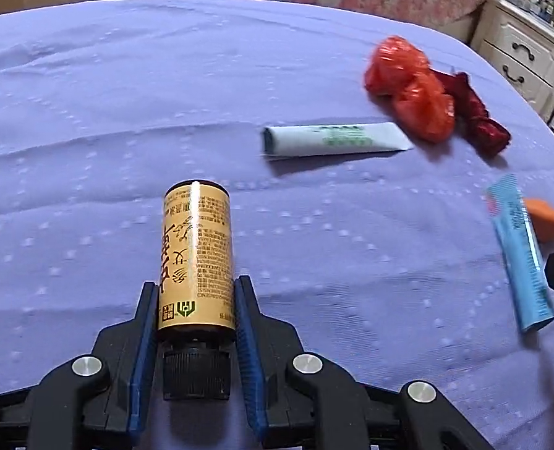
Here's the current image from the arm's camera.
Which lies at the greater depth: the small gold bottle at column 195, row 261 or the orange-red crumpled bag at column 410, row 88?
The orange-red crumpled bag is further.
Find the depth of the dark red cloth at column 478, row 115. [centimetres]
22.9 cm or so.
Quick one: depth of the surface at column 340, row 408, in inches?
Roughly 2.7 in.
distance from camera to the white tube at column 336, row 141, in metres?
About 0.190 m.
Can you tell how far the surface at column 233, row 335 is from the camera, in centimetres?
Maybe 10.4 cm.
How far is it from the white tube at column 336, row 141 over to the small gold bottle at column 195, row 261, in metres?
My estimate is 0.113 m.
